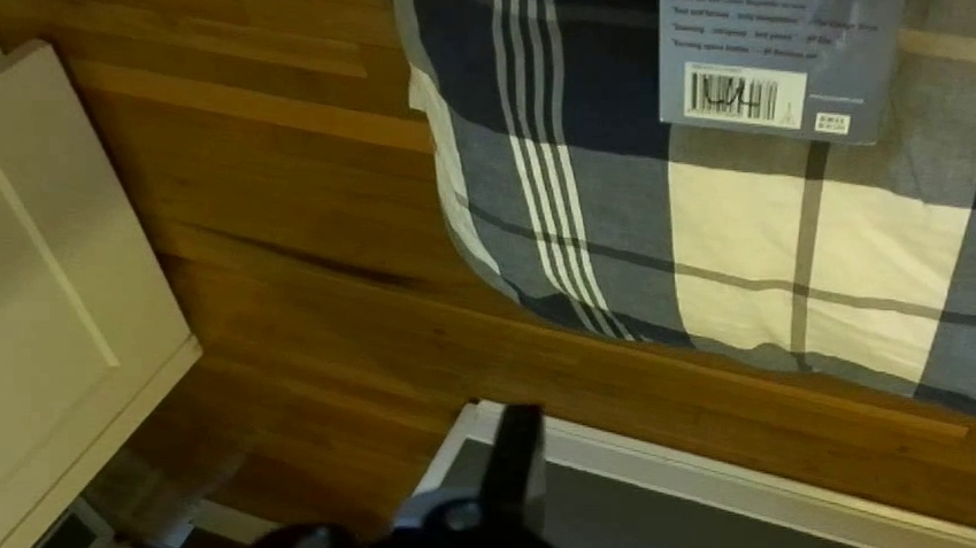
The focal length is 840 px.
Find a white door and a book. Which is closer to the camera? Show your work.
White door: pixel (4, 315), depth ~ 167.4 cm
Book: pixel (781, 44), depth ~ 39.5 cm
Comparison: 39.5 < 167.4
Answer: book
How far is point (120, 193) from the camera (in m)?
1.84
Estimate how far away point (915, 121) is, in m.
0.40
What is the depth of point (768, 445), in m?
1.75
